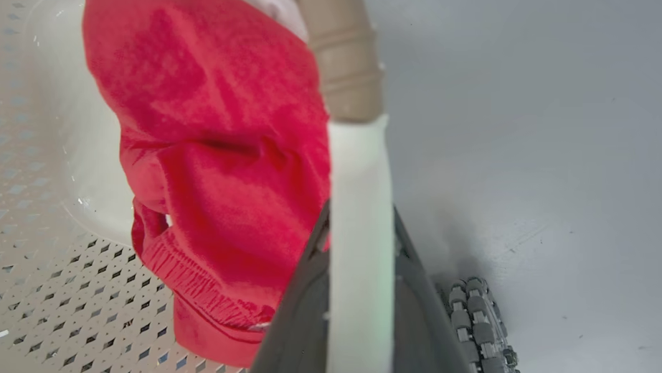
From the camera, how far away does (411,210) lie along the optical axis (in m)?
0.473

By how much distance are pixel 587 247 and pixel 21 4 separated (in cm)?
59.9

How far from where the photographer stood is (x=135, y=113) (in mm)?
189

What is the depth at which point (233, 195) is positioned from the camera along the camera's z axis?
0.174 m

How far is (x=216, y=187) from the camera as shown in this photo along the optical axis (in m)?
0.176

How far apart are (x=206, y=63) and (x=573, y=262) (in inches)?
18.96

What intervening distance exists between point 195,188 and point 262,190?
1.42 inches

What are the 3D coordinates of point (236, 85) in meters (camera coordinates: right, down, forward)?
(-0.045, -0.048, 0.170)

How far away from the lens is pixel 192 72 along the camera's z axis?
17.5 cm

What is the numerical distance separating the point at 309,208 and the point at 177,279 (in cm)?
8.5

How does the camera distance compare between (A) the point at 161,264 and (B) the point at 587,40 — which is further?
(B) the point at 587,40

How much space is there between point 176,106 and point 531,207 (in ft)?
1.361

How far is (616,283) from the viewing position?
0.428 meters

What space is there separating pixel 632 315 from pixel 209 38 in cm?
58.0

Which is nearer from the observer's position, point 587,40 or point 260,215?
point 260,215

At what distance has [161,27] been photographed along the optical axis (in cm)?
17.1

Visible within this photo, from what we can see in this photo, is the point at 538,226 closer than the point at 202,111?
No

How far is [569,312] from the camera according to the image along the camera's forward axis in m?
0.453

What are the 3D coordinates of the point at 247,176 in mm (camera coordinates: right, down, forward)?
(-41, -5, 171)

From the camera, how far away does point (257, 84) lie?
0.553 ft

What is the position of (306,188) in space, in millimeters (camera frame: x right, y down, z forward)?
(-12, 1, 176)
